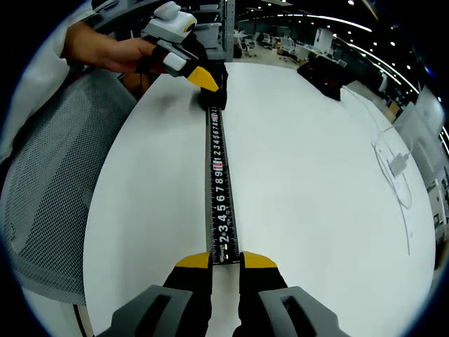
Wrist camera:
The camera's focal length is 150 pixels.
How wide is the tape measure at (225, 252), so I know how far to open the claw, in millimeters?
25 mm
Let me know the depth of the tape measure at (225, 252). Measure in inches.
4.4 in
